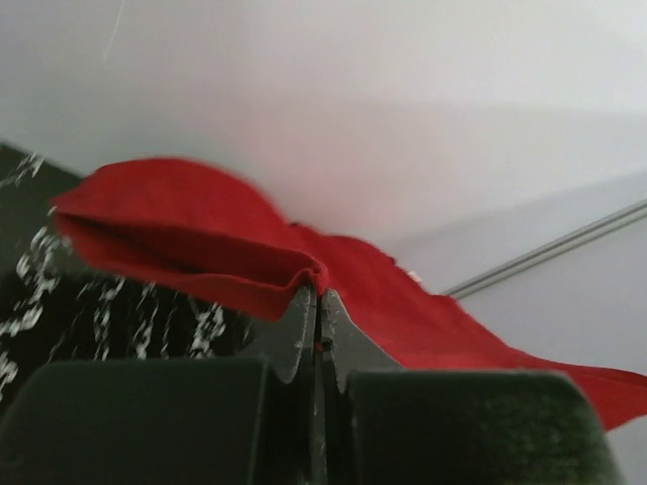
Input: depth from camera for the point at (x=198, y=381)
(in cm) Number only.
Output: 3.3
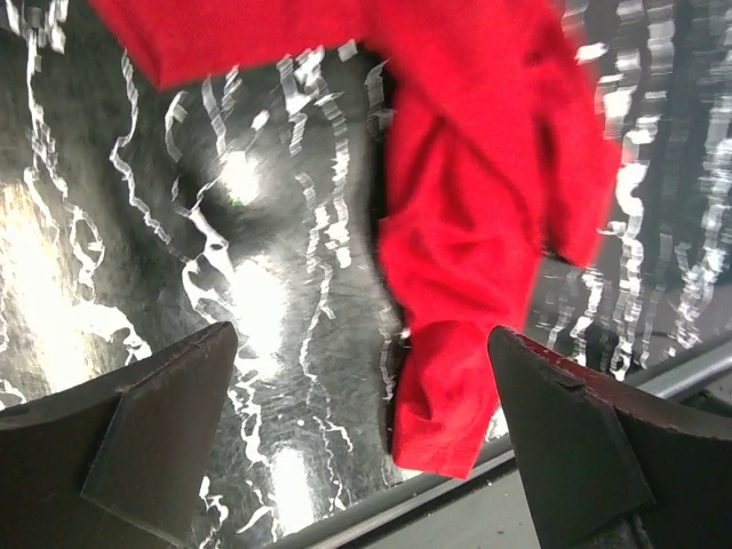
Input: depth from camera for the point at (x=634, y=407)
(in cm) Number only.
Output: 8.0
